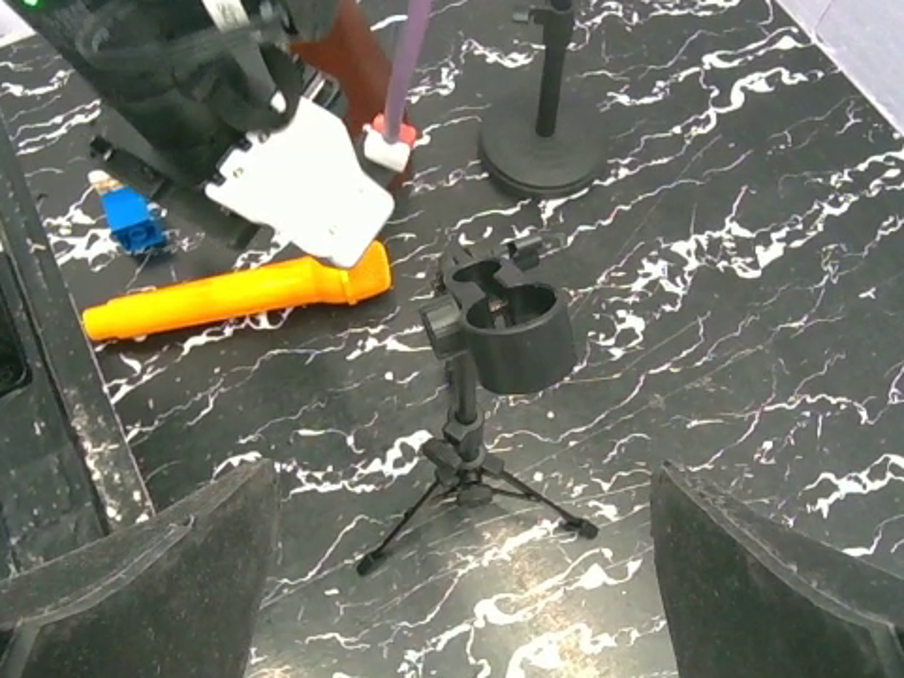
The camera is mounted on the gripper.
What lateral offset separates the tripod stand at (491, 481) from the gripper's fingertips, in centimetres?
right: 1.7 cm

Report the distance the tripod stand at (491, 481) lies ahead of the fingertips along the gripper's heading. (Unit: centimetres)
approximately 21.1 cm

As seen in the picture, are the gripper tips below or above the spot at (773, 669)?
above

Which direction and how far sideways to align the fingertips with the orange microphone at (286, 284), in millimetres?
left: 137 mm

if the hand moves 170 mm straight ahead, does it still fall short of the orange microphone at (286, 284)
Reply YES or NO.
YES

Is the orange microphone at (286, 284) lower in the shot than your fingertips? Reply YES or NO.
NO

